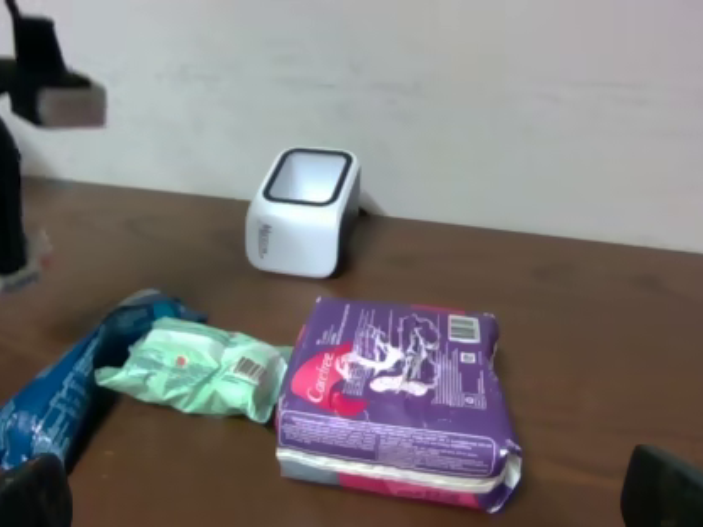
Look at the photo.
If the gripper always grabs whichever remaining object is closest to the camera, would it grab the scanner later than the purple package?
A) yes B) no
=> A)
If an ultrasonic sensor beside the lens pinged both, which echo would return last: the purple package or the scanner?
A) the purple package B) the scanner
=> B)
